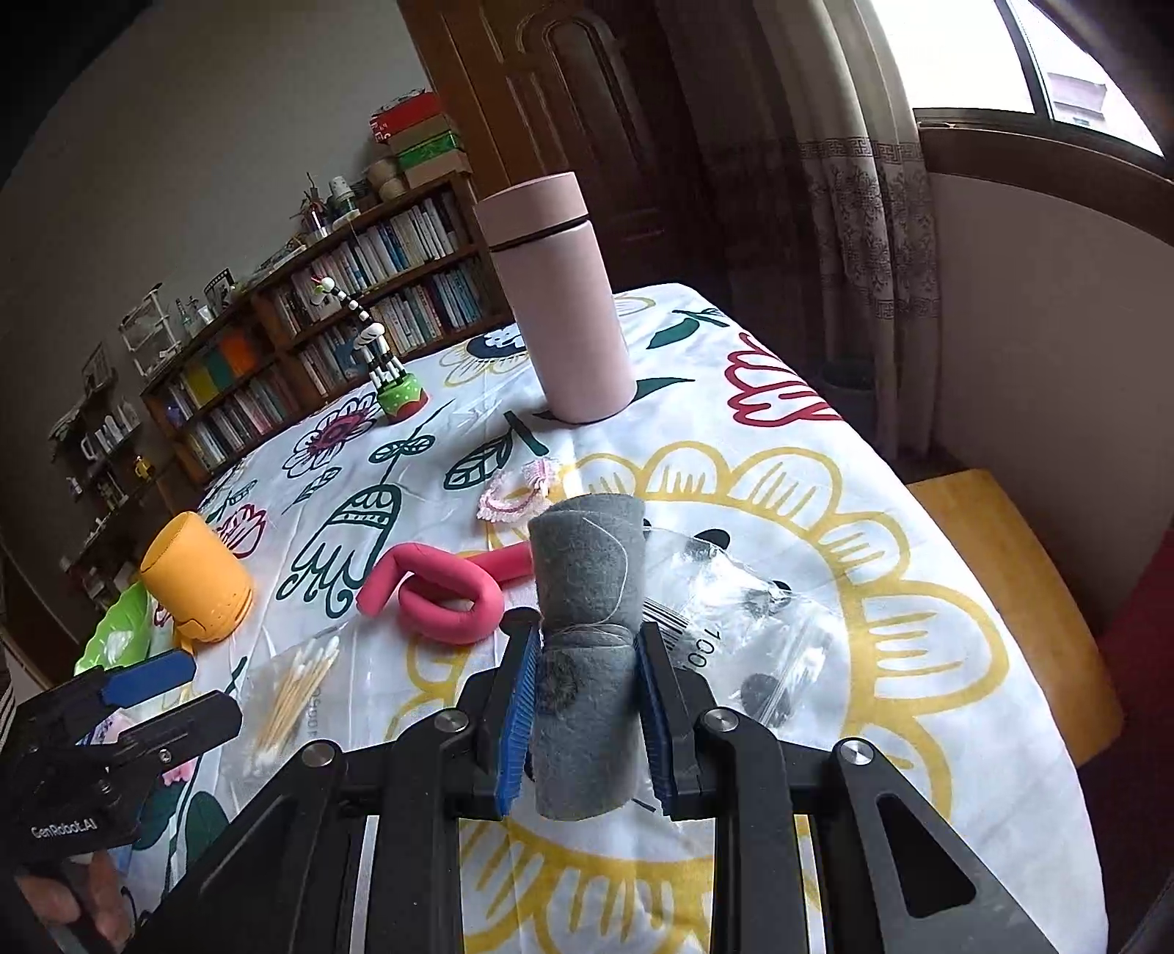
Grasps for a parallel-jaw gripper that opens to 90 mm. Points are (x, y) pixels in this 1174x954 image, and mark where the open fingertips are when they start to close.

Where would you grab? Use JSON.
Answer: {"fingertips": [[400, 664], [464, 547]]}

